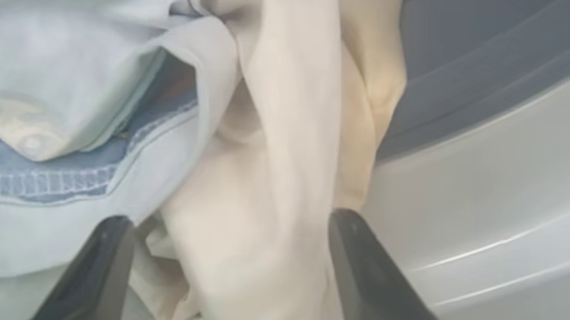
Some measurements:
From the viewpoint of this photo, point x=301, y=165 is 4.0 inches away.
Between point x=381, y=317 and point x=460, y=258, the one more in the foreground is point x=381, y=317.
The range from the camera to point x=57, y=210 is 4.4 inches.
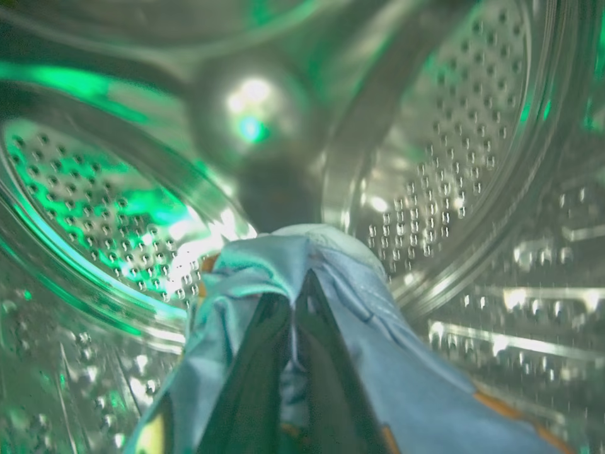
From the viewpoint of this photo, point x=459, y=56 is 9.9 inches away.
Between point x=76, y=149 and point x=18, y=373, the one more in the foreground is point x=18, y=373.
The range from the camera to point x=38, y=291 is 10.7 inches.
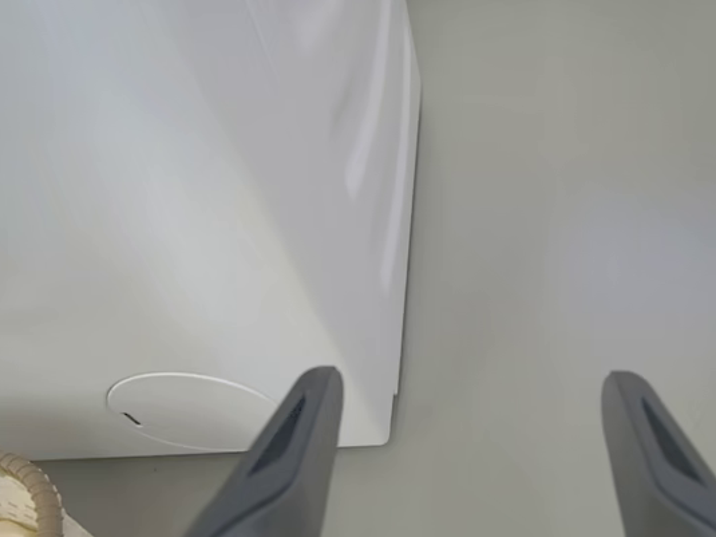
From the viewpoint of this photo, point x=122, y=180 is 10.0 inches away.
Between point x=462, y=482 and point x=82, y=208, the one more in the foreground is point x=82, y=208.
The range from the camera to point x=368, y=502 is 16.6 inches.
